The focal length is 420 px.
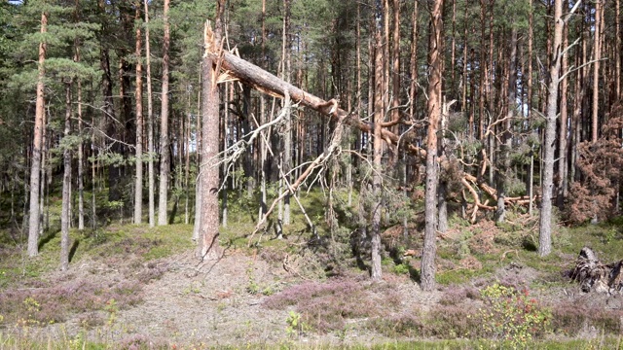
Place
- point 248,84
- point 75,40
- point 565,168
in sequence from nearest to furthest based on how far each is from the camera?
point 248,84, point 75,40, point 565,168

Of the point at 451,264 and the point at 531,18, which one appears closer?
the point at 451,264

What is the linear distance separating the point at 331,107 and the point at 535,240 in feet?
29.7

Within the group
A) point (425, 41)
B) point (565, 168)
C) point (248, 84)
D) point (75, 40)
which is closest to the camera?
point (248, 84)

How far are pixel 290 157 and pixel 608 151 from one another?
14.9 metres

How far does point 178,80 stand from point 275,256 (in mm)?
12438

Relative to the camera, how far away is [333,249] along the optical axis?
44.7 feet

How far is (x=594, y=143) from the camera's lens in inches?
769

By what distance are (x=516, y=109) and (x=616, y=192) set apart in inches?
253

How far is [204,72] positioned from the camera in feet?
42.7

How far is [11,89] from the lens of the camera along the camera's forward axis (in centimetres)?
1855

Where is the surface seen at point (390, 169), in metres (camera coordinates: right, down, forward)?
(2.66, -0.18, 14.21)

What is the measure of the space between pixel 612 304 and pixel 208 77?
12261 mm

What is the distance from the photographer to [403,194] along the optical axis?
1427 cm

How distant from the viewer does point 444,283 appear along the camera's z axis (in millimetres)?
12492

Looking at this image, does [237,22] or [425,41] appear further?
[425,41]

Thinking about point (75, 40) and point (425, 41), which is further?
point (425, 41)

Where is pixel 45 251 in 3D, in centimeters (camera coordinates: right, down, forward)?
(-1112, 319, 1769)

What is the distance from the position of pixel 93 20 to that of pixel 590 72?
29448mm

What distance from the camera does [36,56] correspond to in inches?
681

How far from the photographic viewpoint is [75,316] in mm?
10336

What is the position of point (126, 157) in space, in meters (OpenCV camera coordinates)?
(-13.17, -1.28, 30.08)

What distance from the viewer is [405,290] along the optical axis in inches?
472
